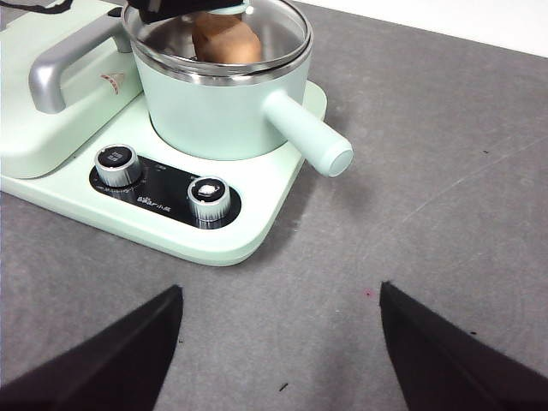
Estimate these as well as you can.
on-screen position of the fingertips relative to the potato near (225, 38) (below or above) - Below
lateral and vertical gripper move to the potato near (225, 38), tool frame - Left by 0.048 m; up by 0.084 m
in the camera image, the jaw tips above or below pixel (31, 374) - Above
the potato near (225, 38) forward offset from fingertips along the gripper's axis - 0.263 m
